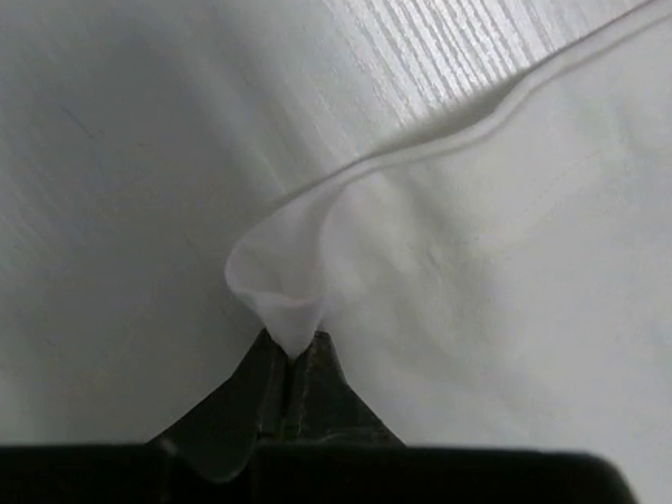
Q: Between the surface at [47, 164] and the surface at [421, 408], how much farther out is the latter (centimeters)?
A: 2.7 cm
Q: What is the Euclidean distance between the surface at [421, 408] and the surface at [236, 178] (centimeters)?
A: 7.6 cm
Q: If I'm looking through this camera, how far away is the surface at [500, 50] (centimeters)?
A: 13.0 cm
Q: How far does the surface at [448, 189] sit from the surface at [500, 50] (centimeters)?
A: 3.1 cm
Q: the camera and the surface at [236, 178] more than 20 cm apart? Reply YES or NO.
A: NO
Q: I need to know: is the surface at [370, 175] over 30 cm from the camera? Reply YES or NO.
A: NO
